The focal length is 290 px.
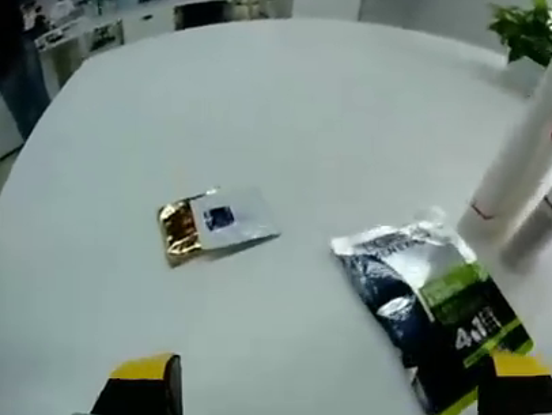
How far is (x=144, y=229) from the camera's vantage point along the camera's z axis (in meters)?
0.23

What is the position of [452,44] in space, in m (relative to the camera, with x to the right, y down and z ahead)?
(0.729, -0.751, 0.942)

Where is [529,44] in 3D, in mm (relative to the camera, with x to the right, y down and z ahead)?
(706, -521, 491)

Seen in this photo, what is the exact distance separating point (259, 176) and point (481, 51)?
1495 millimetres

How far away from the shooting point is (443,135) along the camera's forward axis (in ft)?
1.15

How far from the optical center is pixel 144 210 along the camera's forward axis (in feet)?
0.82

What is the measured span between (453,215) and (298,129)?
7.84 inches

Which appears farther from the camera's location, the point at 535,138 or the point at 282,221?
the point at 282,221

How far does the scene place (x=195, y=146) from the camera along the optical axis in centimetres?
31.3

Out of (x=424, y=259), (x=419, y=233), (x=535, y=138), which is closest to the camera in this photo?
(x=535, y=138)

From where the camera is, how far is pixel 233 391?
0.15 meters

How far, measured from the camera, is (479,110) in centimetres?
43.3

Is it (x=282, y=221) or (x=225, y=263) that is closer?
(x=225, y=263)

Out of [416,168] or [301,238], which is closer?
[301,238]

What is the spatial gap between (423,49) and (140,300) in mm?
965

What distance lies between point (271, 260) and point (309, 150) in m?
0.14

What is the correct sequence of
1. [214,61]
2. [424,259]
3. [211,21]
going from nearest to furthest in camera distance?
[424,259]
[214,61]
[211,21]

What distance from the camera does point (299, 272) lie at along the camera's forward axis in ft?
0.67

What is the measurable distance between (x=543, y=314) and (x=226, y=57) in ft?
2.14

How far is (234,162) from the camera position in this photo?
291 millimetres

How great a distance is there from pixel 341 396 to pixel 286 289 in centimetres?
8.3

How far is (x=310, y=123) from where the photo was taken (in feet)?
1.14

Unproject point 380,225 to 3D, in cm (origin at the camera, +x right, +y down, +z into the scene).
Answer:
(8.9, 1.5, 23.5)
